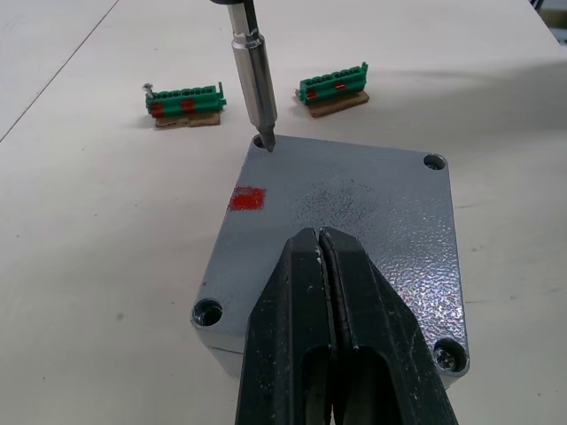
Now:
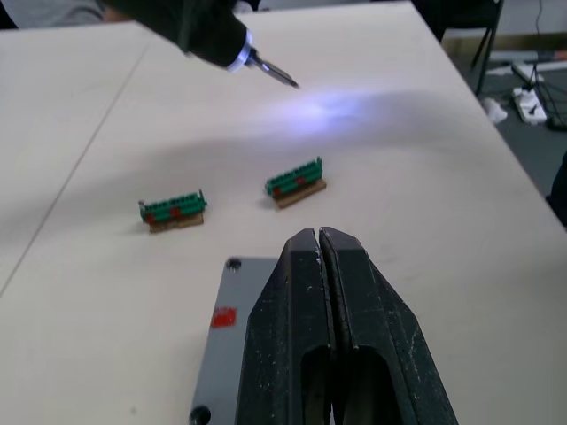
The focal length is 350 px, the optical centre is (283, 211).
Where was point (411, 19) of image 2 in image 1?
out of view
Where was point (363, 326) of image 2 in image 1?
on the gripper
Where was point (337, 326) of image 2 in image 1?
on the gripper
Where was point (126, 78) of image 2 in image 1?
out of view
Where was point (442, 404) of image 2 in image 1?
on the gripper
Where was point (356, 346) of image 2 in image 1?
on the gripper
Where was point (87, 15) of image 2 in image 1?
out of view
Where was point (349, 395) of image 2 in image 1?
on the gripper
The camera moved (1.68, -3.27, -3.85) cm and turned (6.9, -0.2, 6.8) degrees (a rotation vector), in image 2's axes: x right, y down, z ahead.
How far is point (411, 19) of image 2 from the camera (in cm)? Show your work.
Match in image 1: out of view, so can't triangulate
Estimated depth ≈ 52.1 cm
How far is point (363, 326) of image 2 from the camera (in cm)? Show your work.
Match in image 1: it moves with the camera, so can't triangulate
Estimated depth ≈ 6.0 cm
